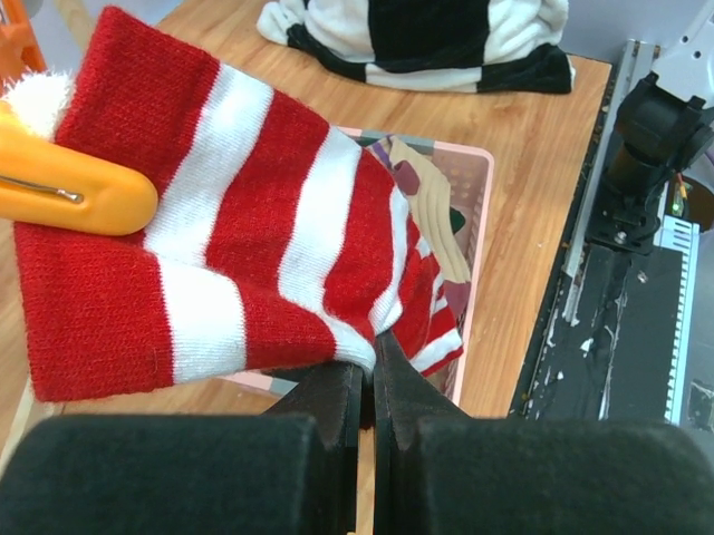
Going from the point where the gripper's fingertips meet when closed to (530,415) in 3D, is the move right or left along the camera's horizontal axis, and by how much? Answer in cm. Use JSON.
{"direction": "right", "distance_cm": 15.5}

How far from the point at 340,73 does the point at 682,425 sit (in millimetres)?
604

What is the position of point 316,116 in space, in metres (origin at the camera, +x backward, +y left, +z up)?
(-0.117, 0.010, 0.036)

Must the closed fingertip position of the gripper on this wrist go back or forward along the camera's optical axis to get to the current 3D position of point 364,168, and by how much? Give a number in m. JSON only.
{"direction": "back", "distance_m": 0.020}

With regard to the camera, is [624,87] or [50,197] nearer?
[50,197]

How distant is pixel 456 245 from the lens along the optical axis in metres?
0.450

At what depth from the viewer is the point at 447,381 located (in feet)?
1.315

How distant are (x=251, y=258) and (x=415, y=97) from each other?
24.63 inches

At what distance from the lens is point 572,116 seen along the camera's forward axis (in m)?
0.644

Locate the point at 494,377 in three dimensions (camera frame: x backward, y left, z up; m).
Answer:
(-0.456, -0.132, -0.105)

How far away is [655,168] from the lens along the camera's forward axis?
50.2 cm

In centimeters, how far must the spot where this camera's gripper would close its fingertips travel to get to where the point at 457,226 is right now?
37.0

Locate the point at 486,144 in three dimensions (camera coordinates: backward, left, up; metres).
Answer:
(-0.622, -0.170, 0.160)

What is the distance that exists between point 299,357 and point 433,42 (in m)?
0.624

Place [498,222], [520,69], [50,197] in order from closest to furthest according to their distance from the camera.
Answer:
1. [50,197]
2. [498,222]
3. [520,69]

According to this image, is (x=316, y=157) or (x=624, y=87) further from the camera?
(x=624, y=87)

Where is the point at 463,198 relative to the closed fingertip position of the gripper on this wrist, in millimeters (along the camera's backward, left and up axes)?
(-372, -111, 95)

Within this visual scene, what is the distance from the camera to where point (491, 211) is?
0.564 m

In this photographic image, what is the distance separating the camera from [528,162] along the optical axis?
0.602 meters

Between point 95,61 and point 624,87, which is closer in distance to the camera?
point 95,61

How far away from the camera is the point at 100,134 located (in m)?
0.086

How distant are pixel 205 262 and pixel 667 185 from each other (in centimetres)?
63.1

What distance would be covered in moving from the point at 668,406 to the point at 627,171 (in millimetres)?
257

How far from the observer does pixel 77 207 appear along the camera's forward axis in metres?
0.085

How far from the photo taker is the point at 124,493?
0.103 ft

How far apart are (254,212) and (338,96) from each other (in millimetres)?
621

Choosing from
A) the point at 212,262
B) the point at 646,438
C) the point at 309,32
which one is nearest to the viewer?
the point at 646,438
